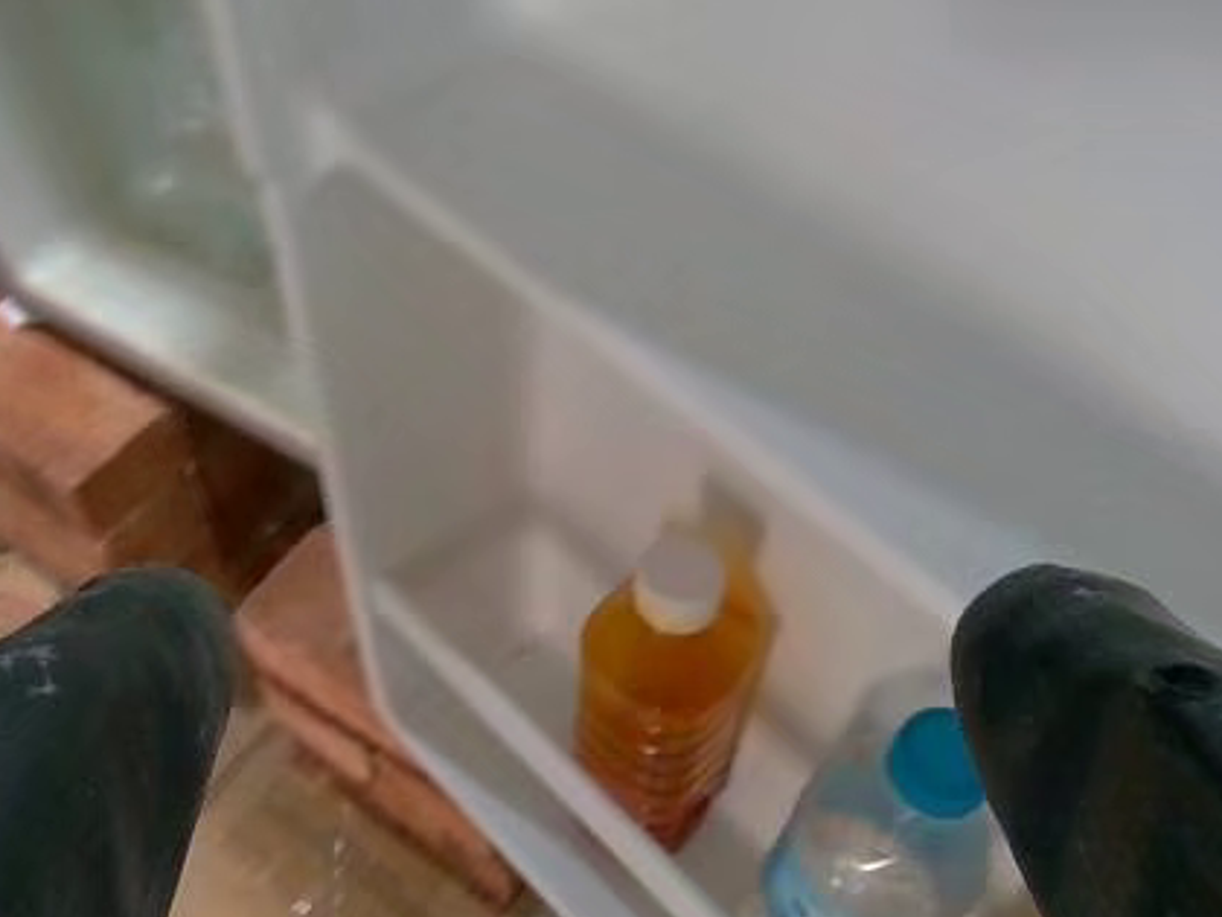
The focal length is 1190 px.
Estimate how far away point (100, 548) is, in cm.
84.3
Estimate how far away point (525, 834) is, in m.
0.558
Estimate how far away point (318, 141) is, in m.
0.324
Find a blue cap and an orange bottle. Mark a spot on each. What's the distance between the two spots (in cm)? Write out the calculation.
Blue cap: pixel (932, 767), depth ≈ 36.8 cm
Orange bottle: pixel (673, 691), depth ≈ 42.1 cm
Gap in the image plane ≈ 7.7 cm
Depth gap = 42.1 - 36.8 = 5.3 cm
Distance = sqrt(gap in the image plane^2 + depth gap^2) = sqrt(7.7^2 + 5.3^2) = 9.3 cm
